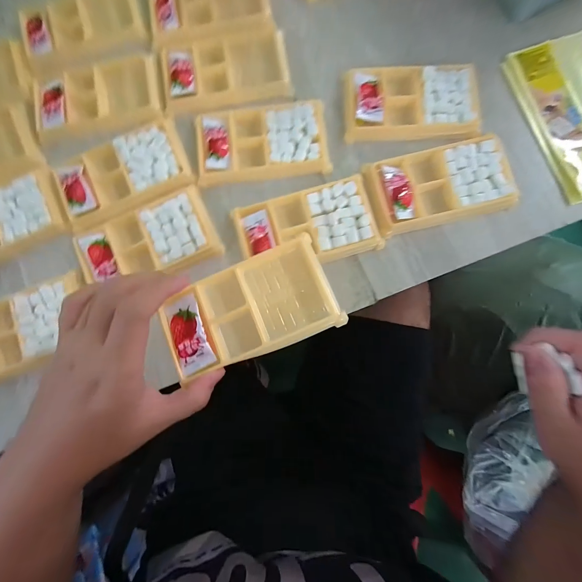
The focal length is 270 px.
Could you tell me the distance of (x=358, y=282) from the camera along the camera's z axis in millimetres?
268

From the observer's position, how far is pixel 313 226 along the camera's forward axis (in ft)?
0.88

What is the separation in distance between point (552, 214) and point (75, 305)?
1.389ft

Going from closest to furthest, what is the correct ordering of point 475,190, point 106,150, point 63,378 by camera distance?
point 63,378
point 475,190
point 106,150

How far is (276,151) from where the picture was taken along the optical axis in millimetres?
279

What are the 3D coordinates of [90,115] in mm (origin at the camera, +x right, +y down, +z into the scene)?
(-215, -188, 294)

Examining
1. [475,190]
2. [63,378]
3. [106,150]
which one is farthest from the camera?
[106,150]

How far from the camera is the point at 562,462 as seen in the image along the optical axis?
204 mm

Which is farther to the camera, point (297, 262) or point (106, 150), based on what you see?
point (106, 150)

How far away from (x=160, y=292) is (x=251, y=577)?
0.22 metres

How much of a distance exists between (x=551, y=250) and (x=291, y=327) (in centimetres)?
69.3

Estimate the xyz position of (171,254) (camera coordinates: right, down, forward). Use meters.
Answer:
(-0.117, -0.036, 0.269)

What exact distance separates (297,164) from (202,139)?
0.10m

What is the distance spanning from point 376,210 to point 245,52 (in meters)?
0.22

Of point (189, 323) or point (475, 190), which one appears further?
point (475, 190)

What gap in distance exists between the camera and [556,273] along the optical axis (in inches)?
21.47

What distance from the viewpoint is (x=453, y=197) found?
26.5cm

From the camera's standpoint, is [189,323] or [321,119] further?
[321,119]

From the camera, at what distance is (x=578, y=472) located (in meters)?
0.20

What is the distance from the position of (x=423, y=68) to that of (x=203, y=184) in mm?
251

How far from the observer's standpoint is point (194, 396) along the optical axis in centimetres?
19.6

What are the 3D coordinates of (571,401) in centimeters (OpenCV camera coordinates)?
(19.7, 7.8, 19.3)

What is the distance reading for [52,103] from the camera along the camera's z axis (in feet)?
0.95
